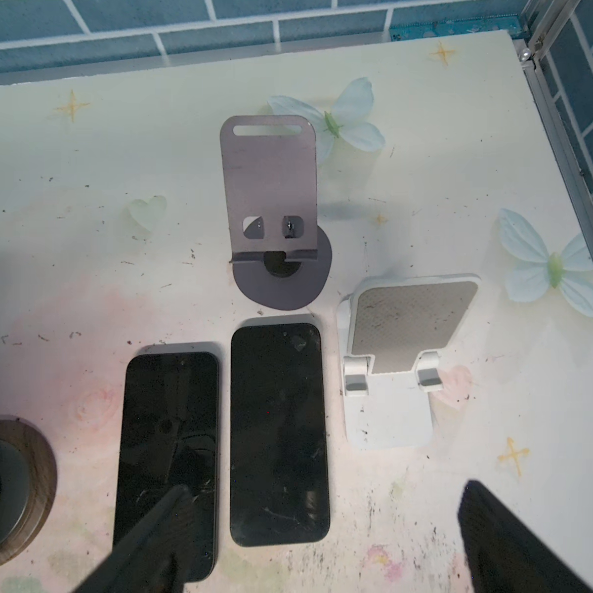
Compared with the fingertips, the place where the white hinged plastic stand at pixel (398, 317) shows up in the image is higher.
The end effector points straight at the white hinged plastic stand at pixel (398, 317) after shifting 4.3 cm right and 0.1 cm up.
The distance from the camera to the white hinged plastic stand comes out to 18.4 cm.
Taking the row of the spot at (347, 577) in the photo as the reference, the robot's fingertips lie above it.
